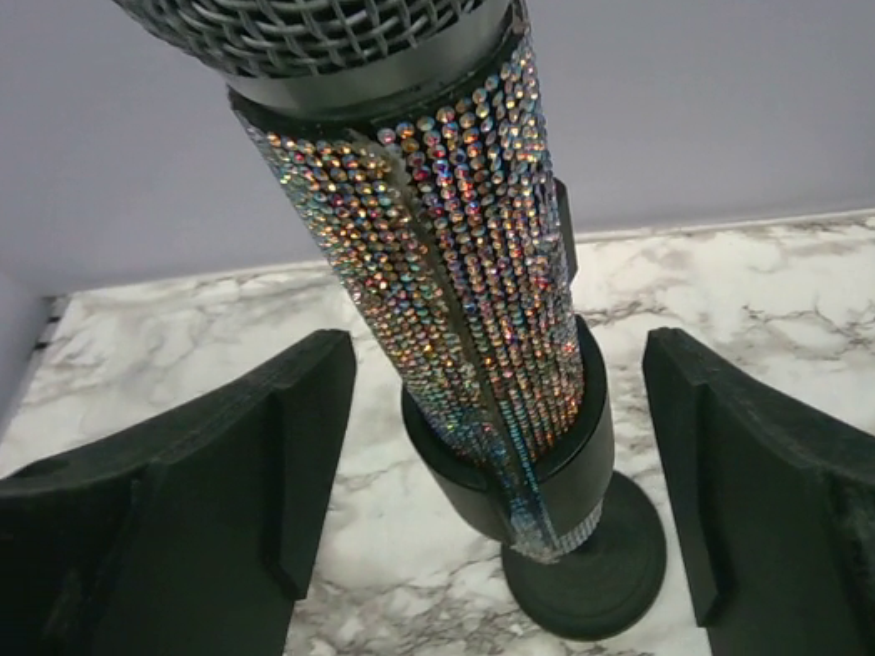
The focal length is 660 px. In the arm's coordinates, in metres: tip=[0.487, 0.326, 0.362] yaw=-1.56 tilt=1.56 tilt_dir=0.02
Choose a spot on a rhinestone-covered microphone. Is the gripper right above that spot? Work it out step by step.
Rhinestone-covered microphone: pixel (429, 224)
Where the gripper would land: (616, 624)
Gap right in the image: about 0.006 m (as if seen from straight overhead; perspective puts the point's pixel left of the landing spot)
Gap up in the image: about -0.021 m (as if seen from straight overhead; perspective puts the point's pixel above the landing spot)
Image right, in the arm's axes = (cos(yaw), sin(yaw)) = (cos(-1.56), sin(-1.56)) = (0.011, -1.000)
Image up, in the arm's axes = (-sin(yaw), cos(yaw)) = (1.000, 0.011)
Move = gap right * image right + gap up * image up = 0.006 * (0.011, -1.000) + (-0.021) * (1.000, 0.011) = (-0.021, -0.006) m
Goal = tip + move = (0.487, 0.326) + (-0.021, -0.006) = (0.466, 0.320) m
Distance to move = sqrt((-0.021)^2 + (-0.006)^2) = 0.022 m
Lined up (within 0.02 m)? 0.022 >= 0.02, so no
